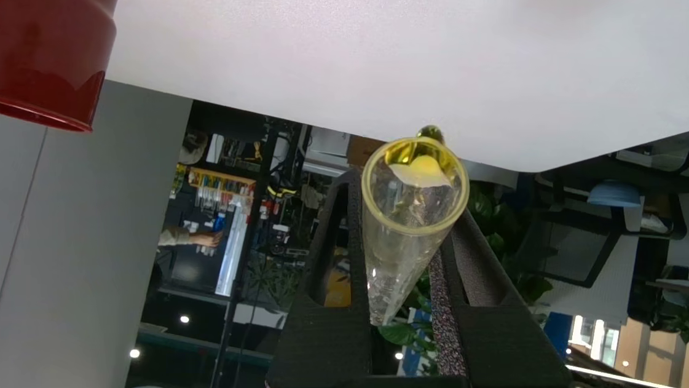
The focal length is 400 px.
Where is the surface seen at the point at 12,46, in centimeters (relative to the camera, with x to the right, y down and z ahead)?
(-15.4, -6.8, 18.9)

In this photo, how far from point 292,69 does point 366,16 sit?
116 mm

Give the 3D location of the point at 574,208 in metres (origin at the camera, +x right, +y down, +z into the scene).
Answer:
(1.146, 0.073, 1.919)

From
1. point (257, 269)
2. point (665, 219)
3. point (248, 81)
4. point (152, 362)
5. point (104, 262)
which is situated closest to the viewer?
point (248, 81)

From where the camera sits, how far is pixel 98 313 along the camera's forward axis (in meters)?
0.703

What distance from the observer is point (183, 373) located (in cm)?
382.2

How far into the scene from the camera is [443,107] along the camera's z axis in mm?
322

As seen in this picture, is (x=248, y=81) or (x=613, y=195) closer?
(x=248, y=81)

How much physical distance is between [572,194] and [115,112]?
189.8 cm

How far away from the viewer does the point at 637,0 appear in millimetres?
151

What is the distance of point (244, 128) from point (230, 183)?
625 mm

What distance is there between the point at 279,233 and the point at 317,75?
228.9cm

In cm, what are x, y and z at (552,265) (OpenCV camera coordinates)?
(106.4, 36.5, 197.9)

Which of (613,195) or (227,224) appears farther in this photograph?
(227,224)

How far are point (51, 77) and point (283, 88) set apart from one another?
7.83 inches

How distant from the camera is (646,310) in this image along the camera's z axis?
274.8cm

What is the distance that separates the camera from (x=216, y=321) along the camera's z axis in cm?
385.3

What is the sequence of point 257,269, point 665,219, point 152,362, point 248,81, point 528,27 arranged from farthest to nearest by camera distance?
point 152,362 > point 257,269 > point 665,219 > point 248,81 > point 528,27

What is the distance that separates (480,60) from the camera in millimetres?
230

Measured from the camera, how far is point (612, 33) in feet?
0.572

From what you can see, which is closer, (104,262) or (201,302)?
(104,262)

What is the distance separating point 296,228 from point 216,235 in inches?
20.89

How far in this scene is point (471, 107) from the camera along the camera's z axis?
12.08 inches
